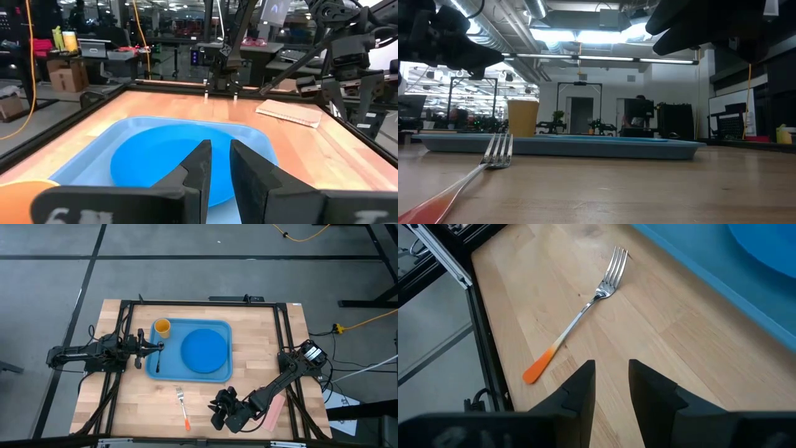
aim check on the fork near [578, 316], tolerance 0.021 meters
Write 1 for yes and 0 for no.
0

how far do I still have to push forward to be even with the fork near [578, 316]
That'd be 0.156 meters.

